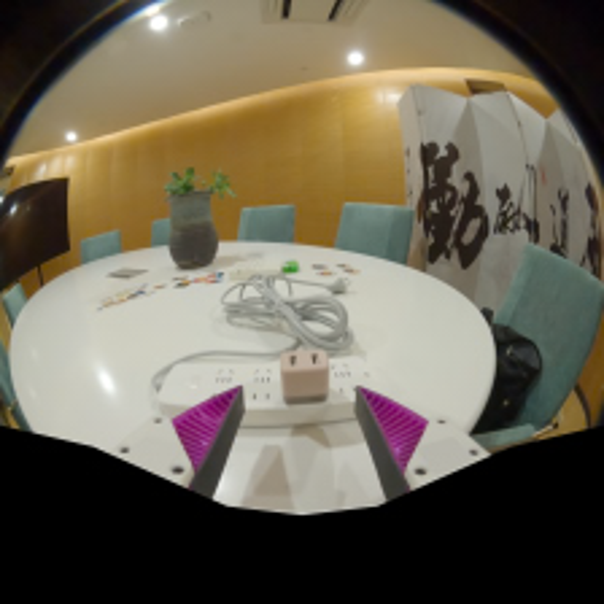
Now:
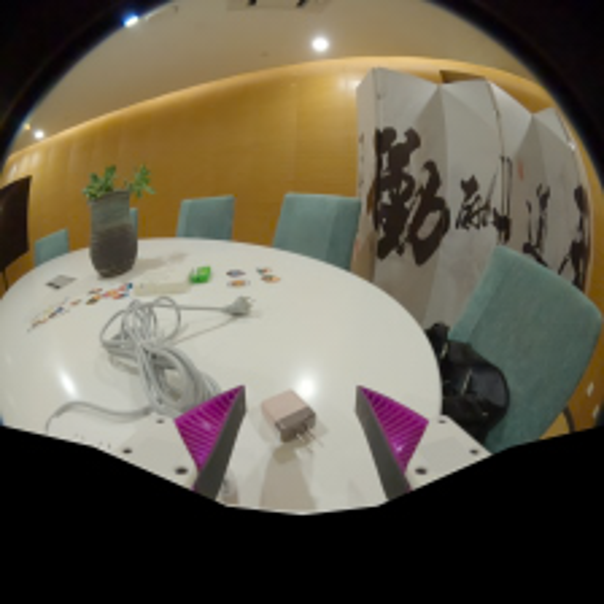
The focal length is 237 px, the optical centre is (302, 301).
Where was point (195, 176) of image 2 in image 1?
[247, 187]
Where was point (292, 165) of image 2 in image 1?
[341, 177]
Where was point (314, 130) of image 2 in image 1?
[359, 143]
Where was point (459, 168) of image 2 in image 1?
[494, 177]
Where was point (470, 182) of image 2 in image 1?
[503, 190]
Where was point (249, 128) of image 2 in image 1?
[297, 140]
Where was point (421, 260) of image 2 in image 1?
[466, 263]
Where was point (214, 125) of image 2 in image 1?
[262, 137]
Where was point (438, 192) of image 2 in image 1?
[477, 201]
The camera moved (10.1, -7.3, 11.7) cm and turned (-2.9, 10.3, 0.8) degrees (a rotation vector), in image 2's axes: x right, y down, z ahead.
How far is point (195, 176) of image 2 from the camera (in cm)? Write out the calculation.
Match in image 1: (247, 187)
Lens distortion: too large to triangulate
Depth by eye ≈ 241.0 cm
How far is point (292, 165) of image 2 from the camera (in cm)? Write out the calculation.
Match in image 1: (341, 177)
Lens distortion: too large to triangulate
Depth by eye ≈ 219.7 cm
